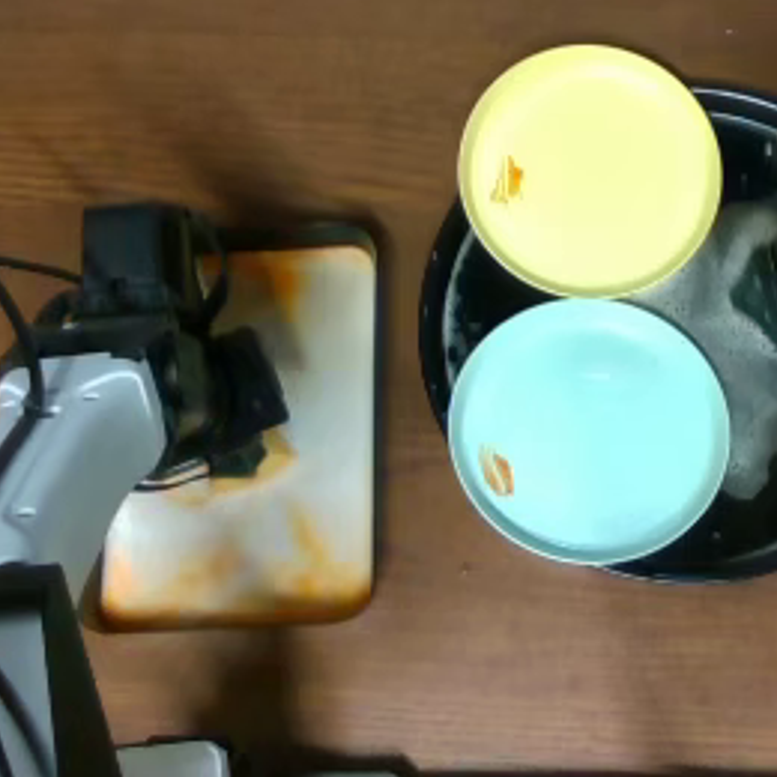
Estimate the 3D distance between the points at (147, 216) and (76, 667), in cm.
30.3
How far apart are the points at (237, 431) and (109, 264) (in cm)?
15.3
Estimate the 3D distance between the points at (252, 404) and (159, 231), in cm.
13.8
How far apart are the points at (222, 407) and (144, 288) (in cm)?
10.7
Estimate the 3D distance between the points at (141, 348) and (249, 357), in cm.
19.9
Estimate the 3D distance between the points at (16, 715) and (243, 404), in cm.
39.0
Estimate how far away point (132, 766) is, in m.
0.585
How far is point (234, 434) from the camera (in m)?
0.817
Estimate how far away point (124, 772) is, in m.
0.570
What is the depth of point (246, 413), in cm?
81.9
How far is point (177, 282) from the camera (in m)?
0.734
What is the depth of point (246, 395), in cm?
82.1
